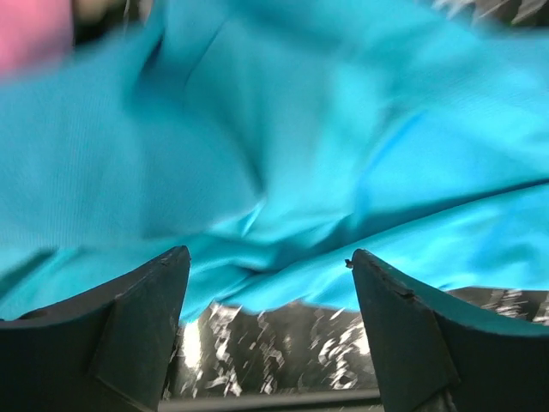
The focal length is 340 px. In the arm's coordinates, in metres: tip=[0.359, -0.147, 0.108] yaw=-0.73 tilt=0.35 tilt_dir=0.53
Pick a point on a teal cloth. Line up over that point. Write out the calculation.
Teal cloth: at (275, 136)
Where the gripper would land: (261, 187)
Gap right in the image ≈ 0.009 m
Gap up in the image ≈ 0.029 m
Image right, in the arm's axes = (cos(yaw), sin(yaw)) = (cos(-0.73), sin(-0.73)) = (0.745, -0.667)
Image up, in the arm's axes = (-sin(yaw), cos(yaw)) = (0.667, 0.745)
Move = gap right · image right + gap up · image up = 0.009 · (0.745, -0.667) + 0.029 · (0.667, 0.745) = (0.026, 0.016) m
New position = tip + move = (0.359, -0.147) + (0.026, 0.016) = (0.385, -0.131) m
Length of the move = √(0.026² + 0.016²) = 0.031 m
Lined up already (within 0.02 m)? 0.031 ≥ 0.02, so no
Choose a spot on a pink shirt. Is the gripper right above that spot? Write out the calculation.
Pink shirt: at (35, 26)
Where the gripper would land: (261, 187)
Gap right in the image ≈ -0.100 m
Gap up in the image ≈ 0.086 m
Image right, in the arm's axes = (cos(yaw), sin(yaw)) = (cos(-0.73), sin(-0.73)) = (0.745, -0.667)
Image up, in the arm's axes = (-sin(yaw), cos(yaw)) = (0.667, 0.745)
Move = gap right · image right + gap up · image up = -0.100 · (0.745, -0.667) + 0.086 · (0.667, 0.745) = (-0.017, 0.131) m
New position = tip + move = (0.359, -0.147) + (-0.017, 0.131) = (0.342, -0.016) m
Length of the move = √((-0.017)² + 0.131²) = 0.132 m
Lined up (within 0.02 m)? 0.132 ≥ 0.02, so no
